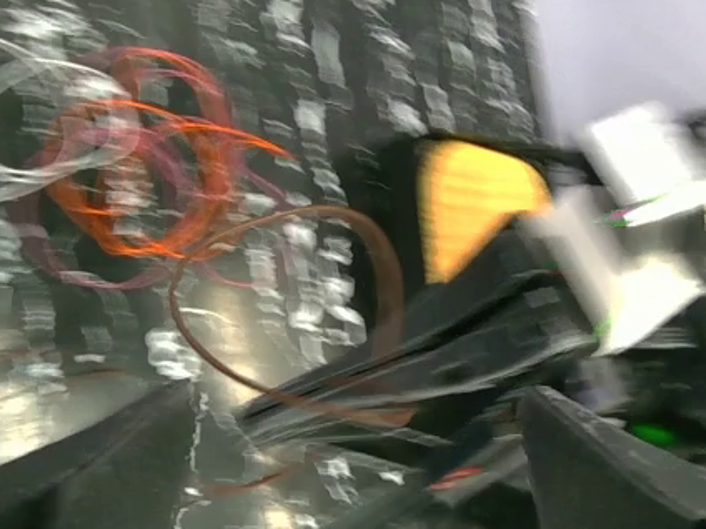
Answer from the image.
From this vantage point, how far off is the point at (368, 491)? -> 60.6 cm
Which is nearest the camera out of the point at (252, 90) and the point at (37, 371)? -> The point at (37, 371)
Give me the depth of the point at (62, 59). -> 47.2 cm
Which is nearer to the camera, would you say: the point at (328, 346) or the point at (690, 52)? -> The point at (328, 346)
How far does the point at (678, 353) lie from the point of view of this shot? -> 25.7 cm
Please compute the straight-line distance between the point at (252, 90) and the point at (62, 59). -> 15.5 cm
